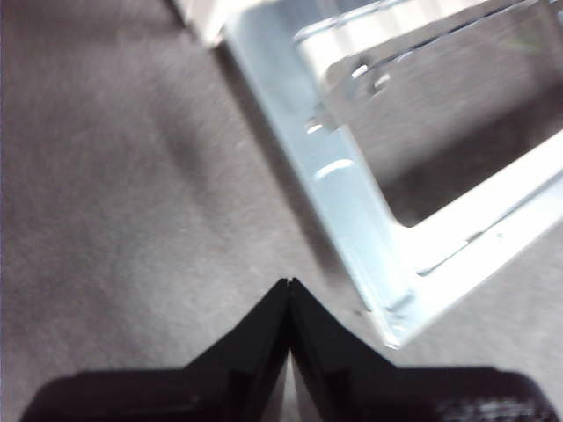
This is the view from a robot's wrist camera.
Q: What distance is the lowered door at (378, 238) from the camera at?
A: About 18.1 centimetres from the camera.
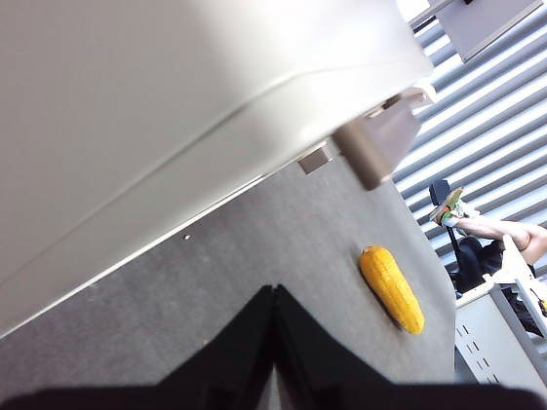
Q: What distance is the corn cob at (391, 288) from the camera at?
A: About 57.6 centimetres from the camera.
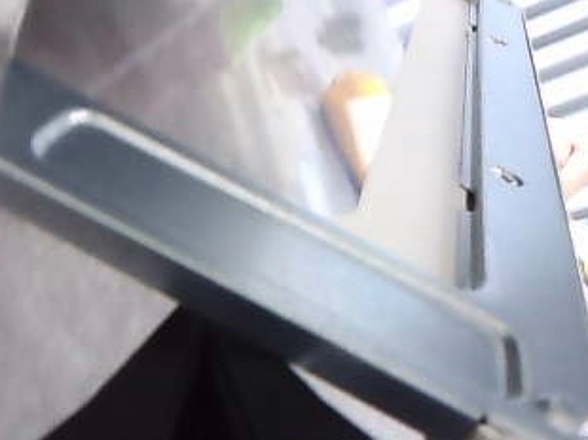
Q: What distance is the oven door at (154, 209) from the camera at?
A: About 11.4 centimetres from the camera.
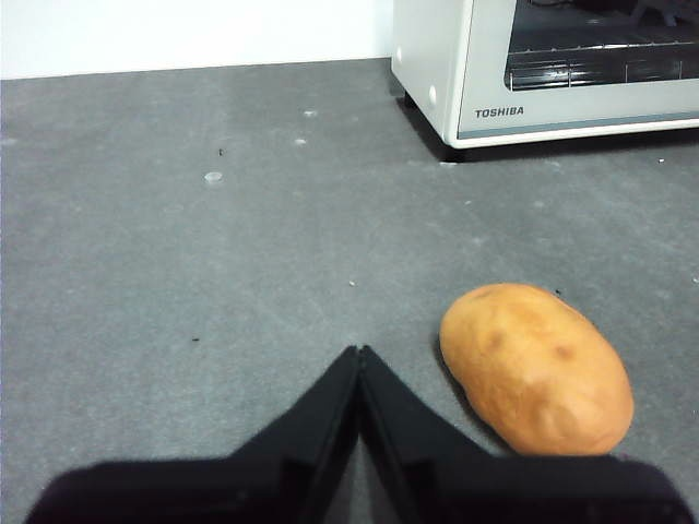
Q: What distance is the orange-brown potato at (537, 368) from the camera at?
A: About 19.5 centimetres from the camera.
